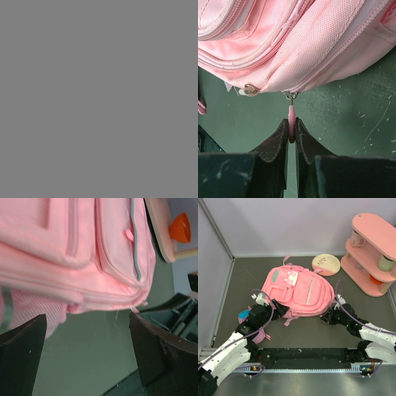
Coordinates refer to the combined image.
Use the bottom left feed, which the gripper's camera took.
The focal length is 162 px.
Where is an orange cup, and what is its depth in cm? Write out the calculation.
Pixel: (180, 227)
Edge pixels: (179, 214), (179, 242)
Apparent size = 242 − 214 = 28 px
True size ≈ 10.0 cm
Depth = focal length × true size ÷ apparent size = 162 × 10.0 ÷ 28 = 57.9 cm
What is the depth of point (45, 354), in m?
0.251
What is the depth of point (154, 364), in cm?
9.1
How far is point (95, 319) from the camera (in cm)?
33.7
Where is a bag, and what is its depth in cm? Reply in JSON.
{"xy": [76, 247], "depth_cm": 16.6}
